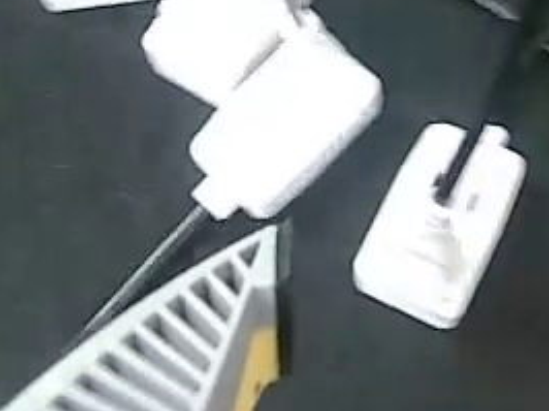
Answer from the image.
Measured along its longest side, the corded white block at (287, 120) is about two inches.
